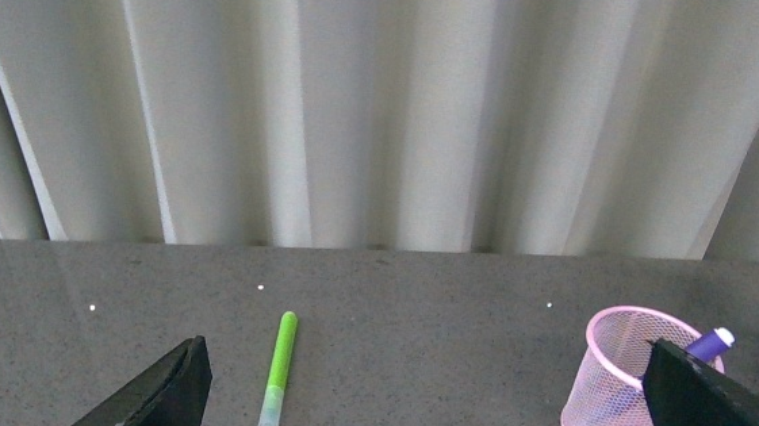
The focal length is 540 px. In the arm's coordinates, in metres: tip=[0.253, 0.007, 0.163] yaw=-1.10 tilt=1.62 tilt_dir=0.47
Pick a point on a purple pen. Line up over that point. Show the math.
Purple pen: pixel (710, 345)
Where the gripper would land: below the image
Offset right in the image ≈ 0.226 m
Offset up in the image ≈ 0.213 m
Image right, in the arm's axes = (cos(yaw), sin(yaw)) = (cos(-1.10), sin(-1.10)) = (0.454, -0.891)
Image up, in the arm's axes = (-sin(yaw), cos(yaw)) = (0.891, 0.454)
Move = offset right × image right + offset up × image up = 0.226 × (0.454, -0.891) + 0.213 × (0.891, 0.454) = (0.292, -0.105) m
Goal = tip + move = (0.253, 0.007) + (0.292, -0.105) = (0.545, -0.098) m
Distance to move = √(0.292² + (-0.105)²) = 0.310 m
Lined up before moving (within 0.02 m)? 0.310 ≥ 0.02, so no
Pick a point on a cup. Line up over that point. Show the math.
Cup: pixel (629, 391)
Where the gripper would land: below the image
Offset right in the image ≈ 0.167 m
Offset up in the image ≈ 0.192 m
Image right, in the arm's axes = (cos(yaw), sin(yaw)) = (cos(-1.10), sin(-1.10)) = (0.454, -0.891)
Image up, in the arm's axes = (-sin(yaw), cos(yaw)) = (0.891, 0.454)
Move = offset right × image right + offset up × image up = 0.167 × (0.454, -0.891) + 0.192 × (0.891, 0.454) = (0.247, -0.062) m
Goal = tip + move = (0.253, 0.007) + (0.247, -0.062) = (0.500, -0.055) m
Distance to move = √(0.247² + (-0.062)²) = 0.255 m
Lined up before moving (within 0.02 m)? 0.255 ≥ 0.02, so no
